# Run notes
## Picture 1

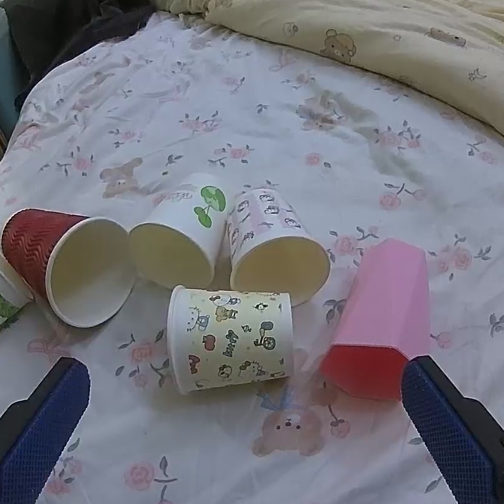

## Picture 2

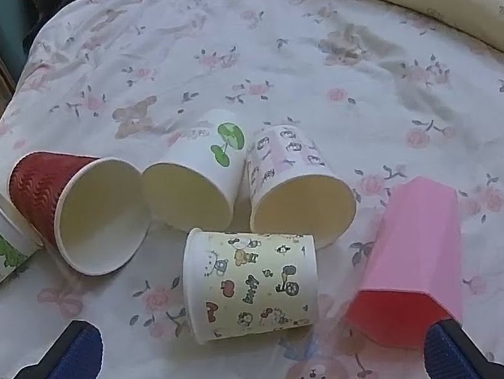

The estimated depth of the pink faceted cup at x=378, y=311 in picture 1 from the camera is 20.8 cm.
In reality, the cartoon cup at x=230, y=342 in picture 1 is 7.1 cm wide.
